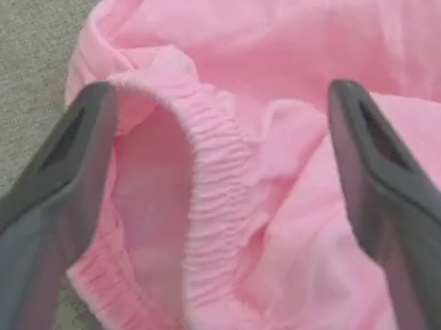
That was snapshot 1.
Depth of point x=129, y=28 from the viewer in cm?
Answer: 18.9 cm
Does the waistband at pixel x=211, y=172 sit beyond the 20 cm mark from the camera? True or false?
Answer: false
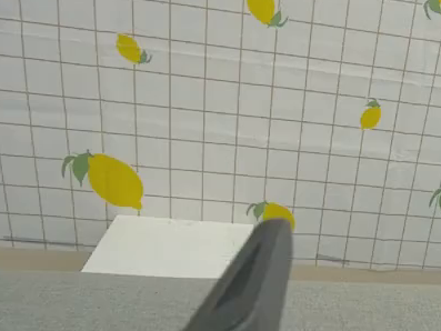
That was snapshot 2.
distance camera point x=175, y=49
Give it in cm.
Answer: 83.1 cm
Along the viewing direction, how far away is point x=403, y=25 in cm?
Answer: 77.5 cm
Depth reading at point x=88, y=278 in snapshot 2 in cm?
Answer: 43.5 cm
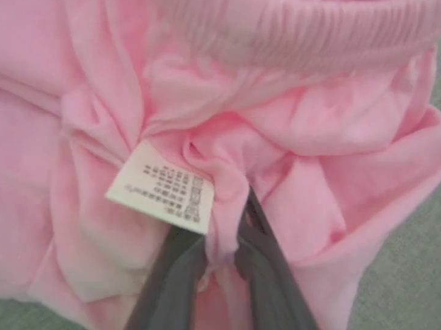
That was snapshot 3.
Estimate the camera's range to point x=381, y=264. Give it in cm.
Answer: 12.7 cm
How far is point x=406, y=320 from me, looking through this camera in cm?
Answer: 12.3 cm
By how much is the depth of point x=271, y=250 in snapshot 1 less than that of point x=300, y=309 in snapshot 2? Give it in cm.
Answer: 23.7 cm
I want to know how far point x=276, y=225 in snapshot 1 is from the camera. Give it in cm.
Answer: 14.9 cm
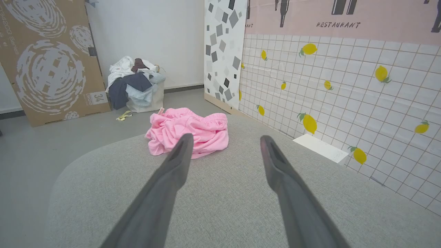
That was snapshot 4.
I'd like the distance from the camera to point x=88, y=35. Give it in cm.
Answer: 117.5 cm
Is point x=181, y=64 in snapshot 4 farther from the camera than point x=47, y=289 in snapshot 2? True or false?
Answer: true
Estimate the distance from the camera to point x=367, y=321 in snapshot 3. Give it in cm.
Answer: 12.0 cm
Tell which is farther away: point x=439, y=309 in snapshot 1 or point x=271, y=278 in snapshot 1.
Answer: point x=271, y=278 in snapshot 1
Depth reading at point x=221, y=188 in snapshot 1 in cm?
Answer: 13.9 cm
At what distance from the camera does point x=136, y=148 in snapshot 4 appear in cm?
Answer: 39.2 cm
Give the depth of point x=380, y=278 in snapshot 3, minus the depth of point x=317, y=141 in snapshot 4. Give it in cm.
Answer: -73.2 cm
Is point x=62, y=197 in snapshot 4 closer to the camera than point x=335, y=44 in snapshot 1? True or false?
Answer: false
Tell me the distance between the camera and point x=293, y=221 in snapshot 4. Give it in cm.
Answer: 6.4 cm
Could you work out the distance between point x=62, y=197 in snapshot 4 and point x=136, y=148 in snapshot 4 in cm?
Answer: 15.3 cm
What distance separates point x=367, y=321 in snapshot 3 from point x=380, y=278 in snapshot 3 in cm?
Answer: 1.8 cm
